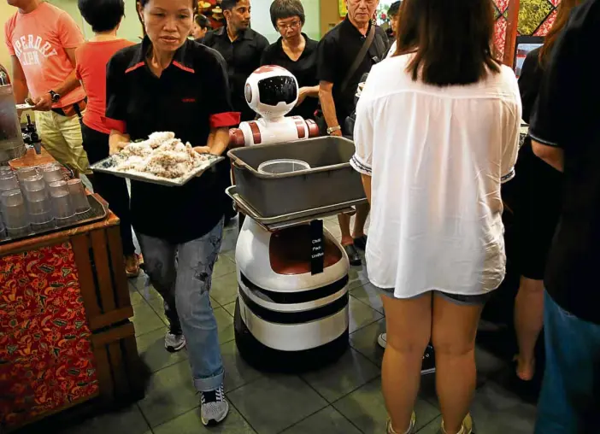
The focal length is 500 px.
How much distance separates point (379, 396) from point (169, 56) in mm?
1538

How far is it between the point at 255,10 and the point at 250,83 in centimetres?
480

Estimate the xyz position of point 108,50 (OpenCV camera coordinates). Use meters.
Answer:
(-1.02, -0.89, 2.67)

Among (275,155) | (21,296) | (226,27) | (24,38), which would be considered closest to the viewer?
(21,296)

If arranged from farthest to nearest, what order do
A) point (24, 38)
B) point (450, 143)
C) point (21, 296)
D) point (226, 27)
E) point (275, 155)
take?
point (226, 27), point (24, 38), point (275, 155), point (21, 296), point (450, 143)

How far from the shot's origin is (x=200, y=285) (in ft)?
6.00

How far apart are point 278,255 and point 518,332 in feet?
3.42

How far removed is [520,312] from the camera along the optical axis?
2016mm

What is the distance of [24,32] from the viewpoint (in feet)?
9.52

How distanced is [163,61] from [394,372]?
133cm

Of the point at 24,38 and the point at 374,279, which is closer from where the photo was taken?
the point at 374,279

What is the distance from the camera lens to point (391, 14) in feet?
13.7

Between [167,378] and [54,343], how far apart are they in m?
0.55

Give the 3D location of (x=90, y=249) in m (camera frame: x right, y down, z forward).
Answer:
(-0.74, 0.11, 1.78)

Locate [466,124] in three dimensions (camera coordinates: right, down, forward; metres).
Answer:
(0.43, -0.24, 1.29)

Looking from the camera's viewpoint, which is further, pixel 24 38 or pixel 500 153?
pixel 24 38

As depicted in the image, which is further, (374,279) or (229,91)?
(229,91)

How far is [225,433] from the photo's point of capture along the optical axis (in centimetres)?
187

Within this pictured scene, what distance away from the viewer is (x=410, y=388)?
1.63 meters

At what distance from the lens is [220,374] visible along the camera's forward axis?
6.39ft

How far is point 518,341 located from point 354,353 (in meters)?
0.71

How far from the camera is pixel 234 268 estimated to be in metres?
3.17

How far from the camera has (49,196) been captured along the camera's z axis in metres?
1.74
